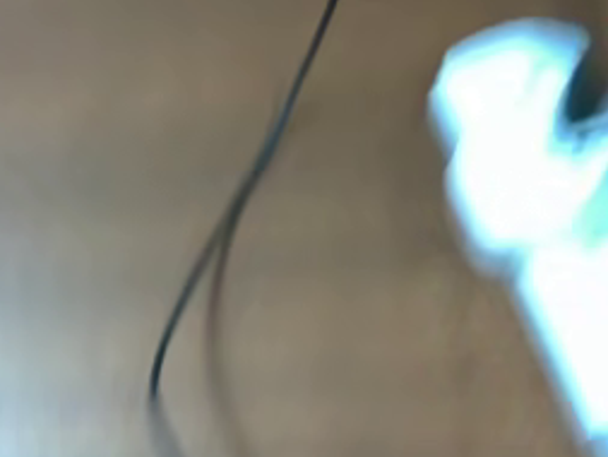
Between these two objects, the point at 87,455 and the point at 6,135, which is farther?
the point at 6,135

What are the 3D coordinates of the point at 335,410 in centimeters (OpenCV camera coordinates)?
(1.2, 7.5, 32.4)

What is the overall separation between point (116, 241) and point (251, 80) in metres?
0.108

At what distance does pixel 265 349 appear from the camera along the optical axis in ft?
1.116

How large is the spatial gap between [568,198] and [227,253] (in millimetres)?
153

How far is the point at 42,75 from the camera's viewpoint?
43.0cm

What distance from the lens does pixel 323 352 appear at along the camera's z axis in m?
0.336

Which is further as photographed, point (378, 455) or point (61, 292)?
point (61, 292)

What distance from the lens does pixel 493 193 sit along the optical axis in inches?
11.77

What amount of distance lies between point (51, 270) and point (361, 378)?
160mm

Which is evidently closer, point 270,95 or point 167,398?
point 167,398

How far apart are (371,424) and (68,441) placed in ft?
0.435

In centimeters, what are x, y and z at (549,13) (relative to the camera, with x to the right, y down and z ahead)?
(11.9, -10.5, 38.6)

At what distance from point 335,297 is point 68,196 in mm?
149

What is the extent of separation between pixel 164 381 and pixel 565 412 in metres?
0.166

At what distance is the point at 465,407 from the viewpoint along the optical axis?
12.45 inches

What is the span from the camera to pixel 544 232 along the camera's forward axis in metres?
0.300

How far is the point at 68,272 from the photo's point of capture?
37.3 cm

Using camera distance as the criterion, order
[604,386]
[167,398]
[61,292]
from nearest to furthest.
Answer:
[604,386] → [167,398] → [61,292]

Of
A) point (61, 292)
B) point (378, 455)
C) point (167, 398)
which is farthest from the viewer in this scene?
point (61, 292)

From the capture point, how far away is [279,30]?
412mm

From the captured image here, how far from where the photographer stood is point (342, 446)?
318 millimetres

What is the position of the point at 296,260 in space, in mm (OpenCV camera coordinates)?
(-4, 15, 355)
